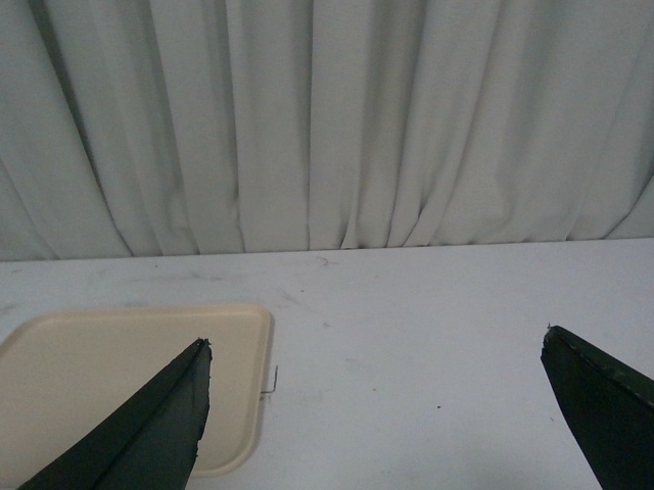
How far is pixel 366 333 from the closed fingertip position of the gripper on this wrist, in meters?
0.394

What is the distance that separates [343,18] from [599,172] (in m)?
0.428

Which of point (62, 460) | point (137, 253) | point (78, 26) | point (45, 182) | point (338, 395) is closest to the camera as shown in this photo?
point (62, 460)

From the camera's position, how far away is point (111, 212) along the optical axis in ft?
1.922

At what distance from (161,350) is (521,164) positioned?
531 millimetres

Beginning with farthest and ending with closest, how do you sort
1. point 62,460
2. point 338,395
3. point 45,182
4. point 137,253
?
point 137,253
point 45,182
point 338,395
point 62,460

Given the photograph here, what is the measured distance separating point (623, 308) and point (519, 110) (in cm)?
28.9

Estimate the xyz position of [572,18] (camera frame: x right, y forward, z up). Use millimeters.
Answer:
(283, 465, 267)

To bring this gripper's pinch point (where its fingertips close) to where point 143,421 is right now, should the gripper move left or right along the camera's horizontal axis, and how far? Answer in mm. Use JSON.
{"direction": "left", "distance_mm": 40}

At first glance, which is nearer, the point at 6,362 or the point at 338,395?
the point at 338,395

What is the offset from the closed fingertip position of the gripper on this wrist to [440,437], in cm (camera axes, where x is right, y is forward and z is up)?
(9.4, 26.3, -14.6)

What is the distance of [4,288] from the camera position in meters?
0.578

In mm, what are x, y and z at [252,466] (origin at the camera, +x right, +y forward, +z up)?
(-63, 345, -184)

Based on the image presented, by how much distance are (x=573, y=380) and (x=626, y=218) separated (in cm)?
70.8

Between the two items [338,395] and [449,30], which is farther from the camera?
[449,30]

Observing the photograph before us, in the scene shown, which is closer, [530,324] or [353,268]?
[530,324]

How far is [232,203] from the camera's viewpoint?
1.901ft

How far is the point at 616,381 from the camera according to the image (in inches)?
3.01

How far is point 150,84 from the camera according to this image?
1.566 ft

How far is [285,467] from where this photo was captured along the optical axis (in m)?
0.343

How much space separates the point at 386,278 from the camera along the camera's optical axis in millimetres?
585

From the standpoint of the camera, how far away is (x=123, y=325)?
1.635 ft

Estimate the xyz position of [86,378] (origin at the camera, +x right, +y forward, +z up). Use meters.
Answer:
(-0.256, 0.428, -0.136)

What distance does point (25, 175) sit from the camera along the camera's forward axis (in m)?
0.531

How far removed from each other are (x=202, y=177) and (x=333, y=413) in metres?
0.343

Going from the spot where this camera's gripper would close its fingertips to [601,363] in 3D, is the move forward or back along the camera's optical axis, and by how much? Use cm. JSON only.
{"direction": "back", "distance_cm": 1.9}

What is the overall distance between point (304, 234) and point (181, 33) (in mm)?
309
